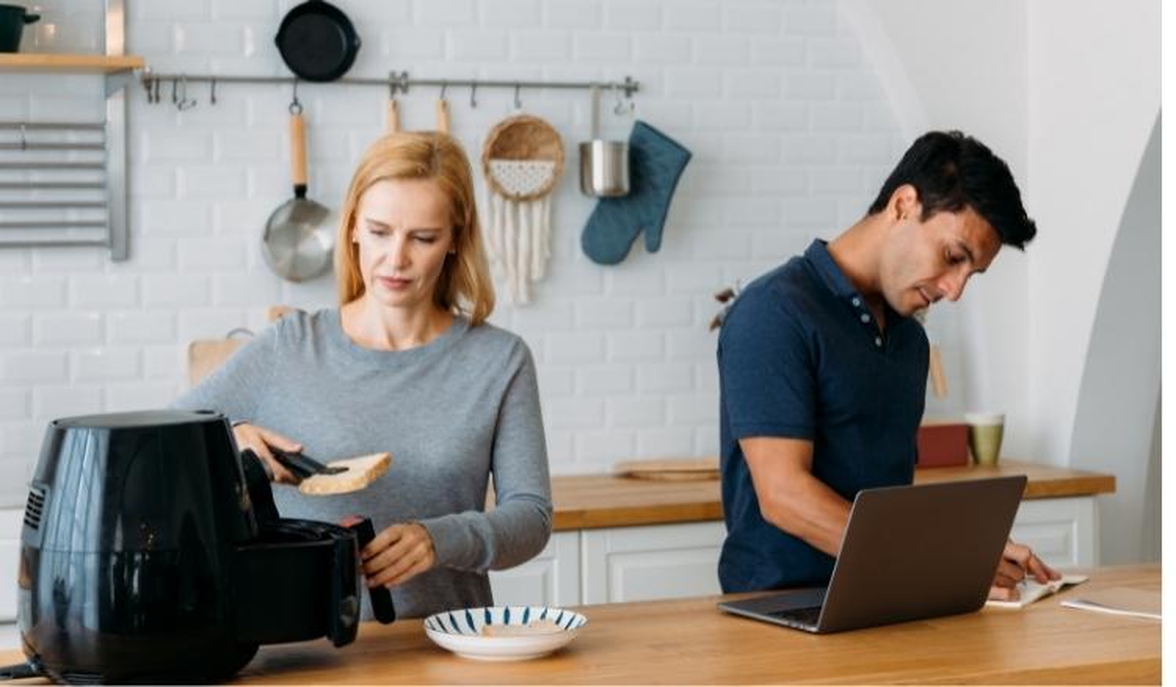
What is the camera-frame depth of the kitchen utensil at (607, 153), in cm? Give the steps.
Edges: (599, 88), (599, 198)
Physical size parallel to the image plane ≈ 30.6 cm
Size in pixels = 198 - 88 = 110 px
Focal length ≈ 1720 px
Depth = focal length × physical size / size in pixels = 1720 × 30.6 / 110 = 478.5 cm
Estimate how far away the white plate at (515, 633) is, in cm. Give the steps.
Edges: (423, 627), (584, 627)
Physical size parallel to the image plane ≈ 22.2 cm
Size in pixels = 584 - 423 = 161 px
Depth = focal length × physical size / size in pixels = 1720 × 22.2 / 161 = 237.2 cm
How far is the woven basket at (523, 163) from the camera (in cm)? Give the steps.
Edges: (522, 114), (522, 202)
Physical size parallel to the image plane ≈ 24.4 cm
Size in pixels = 202 - 114 = 88 px
Depth = focal length × physical size / size in pixels = 1720 × 24.4 / 88 = 476.9 cm
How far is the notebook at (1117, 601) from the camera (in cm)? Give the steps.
Edges: (1060, 602), (1162, 615)
Physical size parallel to the image plane ≈ 16.8 cm
Size in pixels = √((1162 - 1060)² + (615 - 602)²) = 103 px
Depth = focal length × physical size / size in pixels = 1720 × 16.8 / 103 = 280.5 cm
